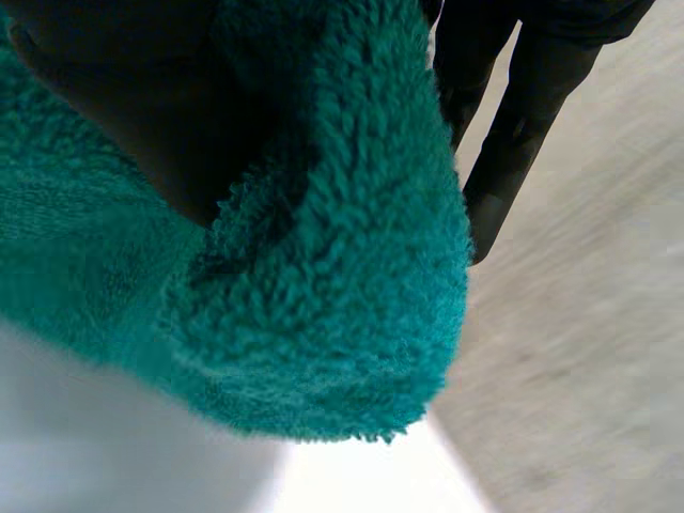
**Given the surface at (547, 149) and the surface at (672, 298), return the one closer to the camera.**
surface at (672, 298)

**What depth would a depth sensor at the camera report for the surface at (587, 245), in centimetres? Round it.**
52

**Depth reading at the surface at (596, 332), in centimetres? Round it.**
49

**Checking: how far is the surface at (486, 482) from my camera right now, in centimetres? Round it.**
51

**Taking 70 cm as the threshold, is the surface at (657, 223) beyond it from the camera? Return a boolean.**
false

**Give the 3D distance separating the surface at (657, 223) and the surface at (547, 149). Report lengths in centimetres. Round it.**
16

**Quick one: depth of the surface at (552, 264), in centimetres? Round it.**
54

